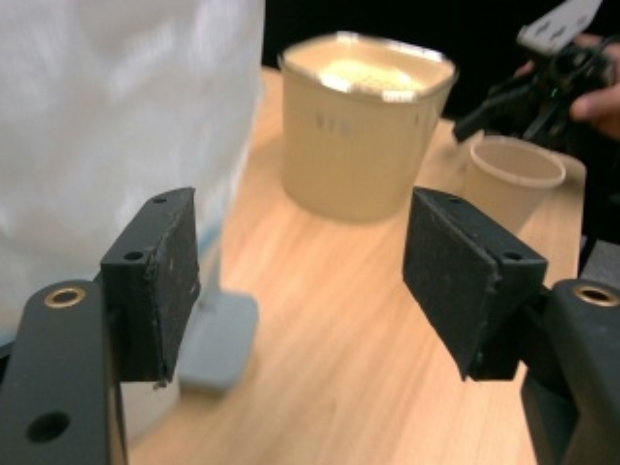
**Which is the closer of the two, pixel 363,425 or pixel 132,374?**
Pixel 132,374

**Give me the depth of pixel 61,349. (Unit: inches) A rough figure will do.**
Roughly 2 in

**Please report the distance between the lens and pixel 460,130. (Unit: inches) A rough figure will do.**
Roughly 20 in

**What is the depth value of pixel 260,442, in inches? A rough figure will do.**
Roughly 9 in

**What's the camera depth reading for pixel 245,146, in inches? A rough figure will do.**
Roughly 7 in

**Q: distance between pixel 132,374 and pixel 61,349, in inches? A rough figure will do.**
Roughly 1 in

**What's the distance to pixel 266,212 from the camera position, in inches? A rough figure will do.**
Roughly 16 in

